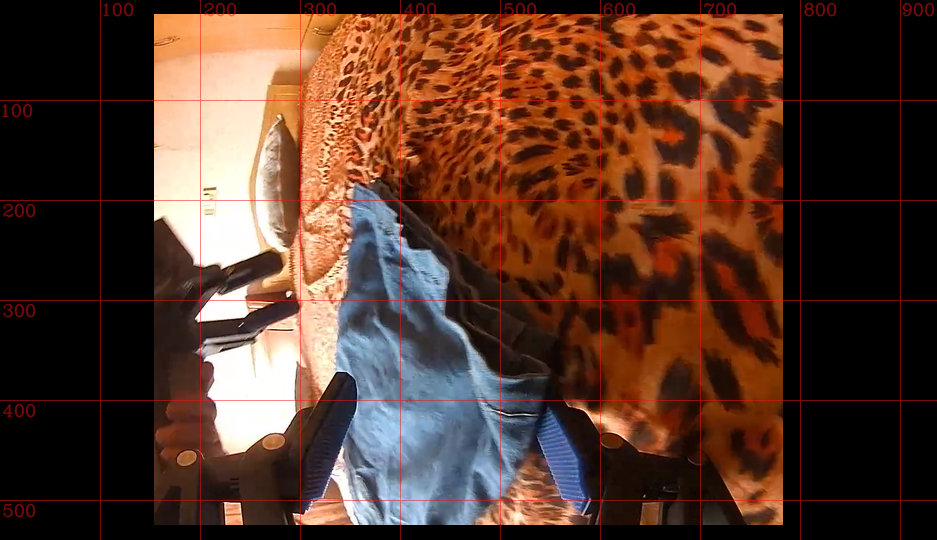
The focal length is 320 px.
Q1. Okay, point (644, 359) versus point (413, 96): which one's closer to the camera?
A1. From the camera's viewpoint, the closer of point (644, 359) and point (413, 96) is point (644, 359).

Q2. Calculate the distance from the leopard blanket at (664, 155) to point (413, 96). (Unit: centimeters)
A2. distance from the leopard blanket at (664, 155) to point (413, 96) is roughly 13.9 centimetres

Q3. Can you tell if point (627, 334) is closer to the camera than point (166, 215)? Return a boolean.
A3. true

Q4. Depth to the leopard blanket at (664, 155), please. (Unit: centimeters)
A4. The distance from the camera to the leopard blanket at (664, 155) is 7.5 centimetres.

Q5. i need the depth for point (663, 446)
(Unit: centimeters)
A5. Point (663, 446) appears at a camera distance of 7.5 centimetres.

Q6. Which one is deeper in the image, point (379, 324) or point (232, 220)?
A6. Between point (232, 220) and point (379, 324), the more distant from the lens is point (232, 220).

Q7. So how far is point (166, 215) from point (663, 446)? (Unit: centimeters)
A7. A string stretched from point (166, 215) to point (663, 446) would measure 187.1 centimetres.

